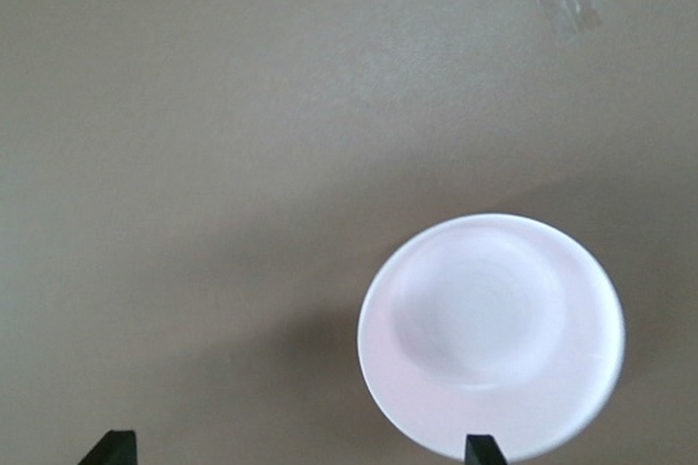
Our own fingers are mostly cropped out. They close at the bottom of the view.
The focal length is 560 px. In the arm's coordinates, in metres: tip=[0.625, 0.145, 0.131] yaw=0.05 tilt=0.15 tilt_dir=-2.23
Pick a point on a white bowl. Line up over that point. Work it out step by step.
White bowl: pixel (492, 320)
Spot straight below the gripper: (345, 294)
Offset right in the image ≈ 0.079 m
Offset up in the image ≈ -0.014 m
Image right, in the arm's axes = (cos(yaw), sin(yaw)) = (cos(0.05), sin(0.05)) = (0.999, 0.050)
Image up, in the arm's axes = (-sin(yaw), cos(yaw)) = (-0.050, 0.999)
Move = offset right · image right + offset up · image up = 0.079 · (0.999, 0.050) + (-0.014) · (-0.050, 0.999) = (0.080, -0.010) m
New position = tip + move = (0.625, 0.145) + (0.080, -0.010) = (0.705, 0.135) m
Distance to move = √(0.080² + (-0.010)²) = 0.081 m
Lined up before moving (within 0.02 m)? 0.081 ≥ 0.02, so no
